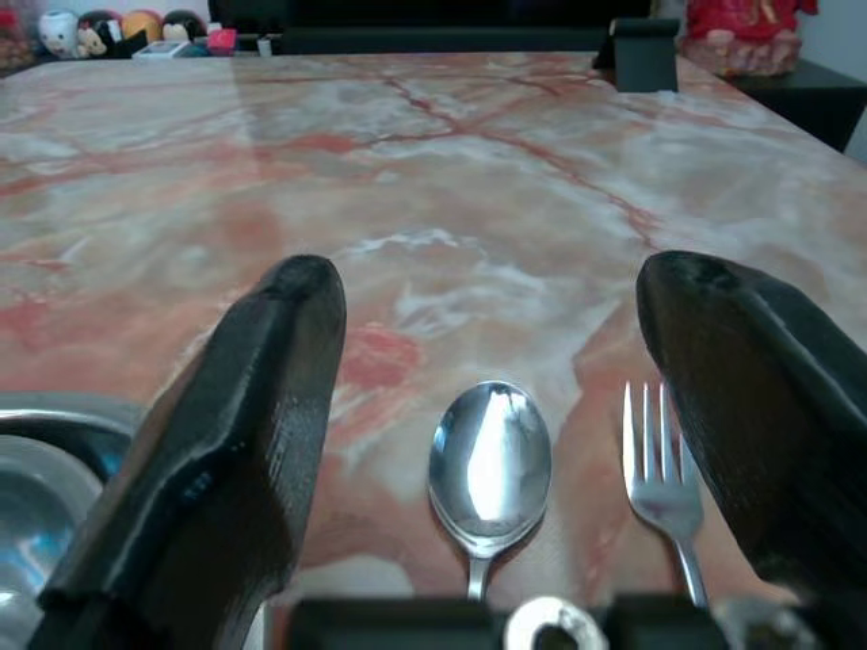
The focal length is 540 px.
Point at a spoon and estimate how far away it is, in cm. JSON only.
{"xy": [488, 469], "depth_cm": 16.4}
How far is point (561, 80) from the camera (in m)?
0.640
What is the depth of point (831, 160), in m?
0.414
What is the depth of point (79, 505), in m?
0.112
